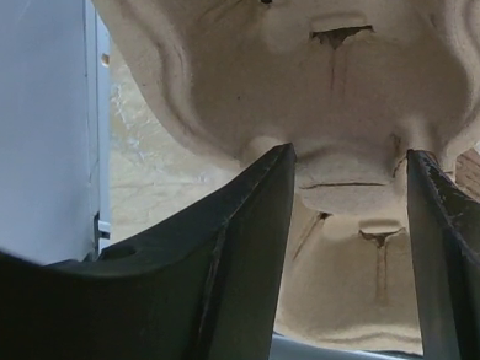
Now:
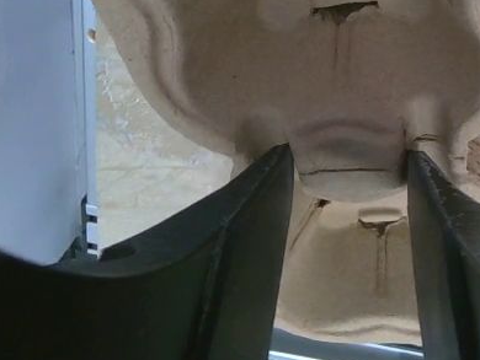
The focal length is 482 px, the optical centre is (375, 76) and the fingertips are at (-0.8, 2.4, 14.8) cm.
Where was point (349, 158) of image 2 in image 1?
[346, 173]
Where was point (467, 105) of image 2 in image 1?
[453, 123]
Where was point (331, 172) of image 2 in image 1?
[329, 186]
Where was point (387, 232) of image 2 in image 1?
[386, 243]
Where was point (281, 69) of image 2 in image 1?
[286, 91]
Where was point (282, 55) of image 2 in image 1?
[286, 79]
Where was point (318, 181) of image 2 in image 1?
[317, 194]
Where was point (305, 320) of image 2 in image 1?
[309, 327]
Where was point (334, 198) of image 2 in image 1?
[333, 211]
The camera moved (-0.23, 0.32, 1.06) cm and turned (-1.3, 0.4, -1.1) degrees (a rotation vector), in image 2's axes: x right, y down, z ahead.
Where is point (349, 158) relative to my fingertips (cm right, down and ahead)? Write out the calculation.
Same point in image 1: (346, 173)
Lens distortion: small
Without the rotation = (346, 173) rotated by (1.3, -0.4, 1.1) degrees = (341, 161)
Disparity in x = 341 − 349 = -8 px, too small to triangulate
Depth ≈ 13.9 cm
Right of the camera = (x − centre x) × depth / focal length = (349 − 375) × 13.9 / 482 = -0.7 cm
Down from the camera = (y − centre y) × depth / focal length = (158 − 76) × 13.9 / 482 = 2.4 cm
From the fingertips = (right, down, depth) − fingertips = (-0.7, 2.4, 13.9) − (-0.8, 2.4, 14.8) = (0.1, 0.0, -0.9) cm
Between the fingers? yes
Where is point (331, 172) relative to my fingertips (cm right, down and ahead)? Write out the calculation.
Same point in image 1: (329, 186)
Lens distortion: small
Without the rotation = (329, 186) rotated by (1.3, -0.4, 1.1) degrees = (324, 174)
Disparity in x = 324 − 331 = -7 px, too small to triangulate
Depth ≈ 14.1 cm
Right of the camera = (x − centre x) × depth / focal length = (331 − 375) × 14.1 / 482 = -1.3 cm
Down from the camera = (y − centre y) × depth / focal length = (172 − 76) × 14.1 / 482 = 2.8 cm
From the fingertips = (right, down, depth) − fingertips = (-1.3, 2.8, 14.1) − (-0.8, 2.4, 14.8) = (-0.5, 0.4, -0.7) cm
Between the fingers? yes
